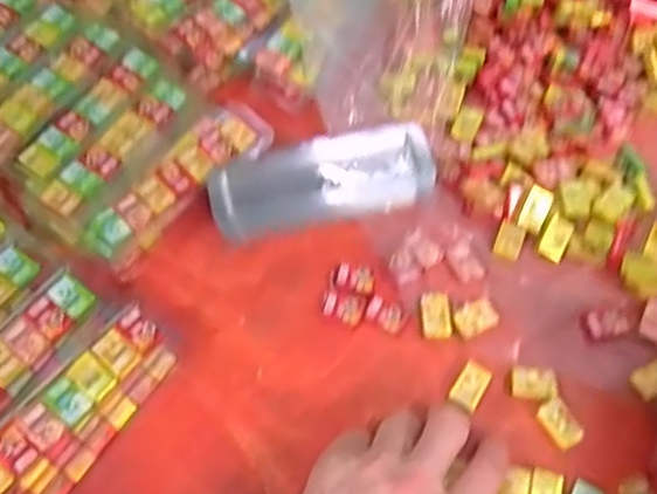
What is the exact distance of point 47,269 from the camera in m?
0.393

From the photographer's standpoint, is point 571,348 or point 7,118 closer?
point 571,348

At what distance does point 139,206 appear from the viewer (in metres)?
0.410

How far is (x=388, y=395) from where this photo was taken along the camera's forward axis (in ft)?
1.281

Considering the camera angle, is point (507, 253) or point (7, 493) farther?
point (507, 253)

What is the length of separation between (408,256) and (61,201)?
223 millimetres

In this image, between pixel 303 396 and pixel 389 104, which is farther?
pixel 389 104

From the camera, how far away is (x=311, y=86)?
474mm

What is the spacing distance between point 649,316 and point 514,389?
0.322 feet

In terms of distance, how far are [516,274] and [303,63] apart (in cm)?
20.9

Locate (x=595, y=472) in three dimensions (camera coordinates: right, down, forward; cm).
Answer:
(14.8, 12.5, 36.3)

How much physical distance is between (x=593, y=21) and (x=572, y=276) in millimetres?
202

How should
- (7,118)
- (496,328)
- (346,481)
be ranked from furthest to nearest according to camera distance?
1. (7,118)
2. (496,328)
3. (346,481)

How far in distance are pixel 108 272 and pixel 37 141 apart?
0.344ft

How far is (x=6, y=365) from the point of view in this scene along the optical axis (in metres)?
0.364

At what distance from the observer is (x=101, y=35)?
479 millimetres

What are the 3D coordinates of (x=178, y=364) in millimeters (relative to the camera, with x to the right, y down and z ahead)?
(-90, 70, 393)

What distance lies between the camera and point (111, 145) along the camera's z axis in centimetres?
42.9

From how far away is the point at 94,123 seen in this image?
17.83 inches

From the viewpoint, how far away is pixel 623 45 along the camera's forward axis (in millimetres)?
486

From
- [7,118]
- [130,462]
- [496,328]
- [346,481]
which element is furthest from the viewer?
[7,118]

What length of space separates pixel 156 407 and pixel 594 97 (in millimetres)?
373

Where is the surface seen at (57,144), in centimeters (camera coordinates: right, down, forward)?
(-18.4, -7.0, 44.6)
